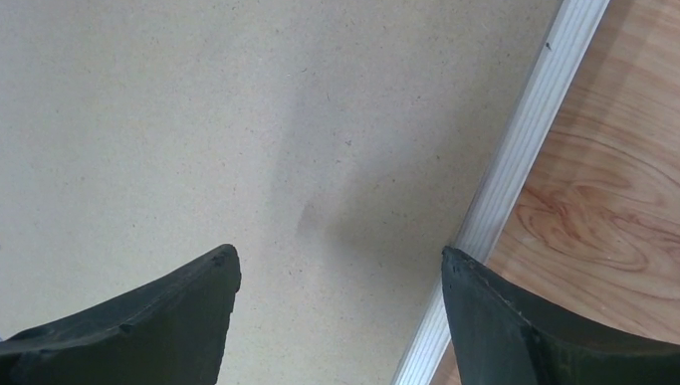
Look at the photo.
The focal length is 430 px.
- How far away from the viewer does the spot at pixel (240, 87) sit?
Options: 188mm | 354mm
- 188mm
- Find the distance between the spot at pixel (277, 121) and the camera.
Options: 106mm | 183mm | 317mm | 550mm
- 183mm
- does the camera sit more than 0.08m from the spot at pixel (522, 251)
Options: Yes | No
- Yes
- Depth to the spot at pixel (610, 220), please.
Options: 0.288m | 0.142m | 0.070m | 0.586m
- 0.142m
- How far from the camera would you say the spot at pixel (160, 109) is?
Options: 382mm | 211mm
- 211mm
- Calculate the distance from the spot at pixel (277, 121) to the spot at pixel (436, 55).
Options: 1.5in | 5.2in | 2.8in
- 2.8in
